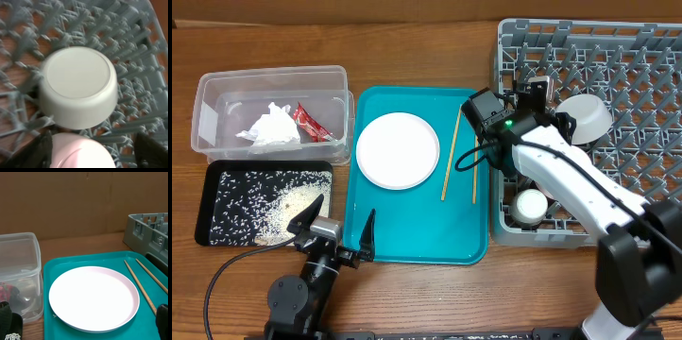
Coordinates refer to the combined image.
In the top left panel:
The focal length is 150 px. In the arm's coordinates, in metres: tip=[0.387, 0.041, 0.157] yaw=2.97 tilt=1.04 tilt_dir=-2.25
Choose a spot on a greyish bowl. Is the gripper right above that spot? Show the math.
Greyish bowl: at (78, 86)
Spot straight below the gripper: (18, 144)
Offset right in the picture: about 0.025 m
Offset up in the picture: about 0.061 m
Picture right, in the arm's axes = (cos(yaw), sin(yaw)) = (cos(2.97), sin(2.97)) = (-0.985, 0.171)
Picture up, in the arm's axes = (-sin(yaw), cos(yaw)) = (-0.171, -0.985)
Move = offset right * picture right + offset up * picture up = 0.025 * (-0.985, 0.171) + 0.061 * (-0.171, -0.985) = (-0.035, -0.056) m
Target = tip + move = (0.387, 0.041) + (-0.035, -0.056) = (0.352, -0.015) m
Distance to move = sqrt((-0.035)^2 + (-0.056)^2) = 0.066 m
Lined up (within 0.02 m)? 0.066 >= 0.02, so no
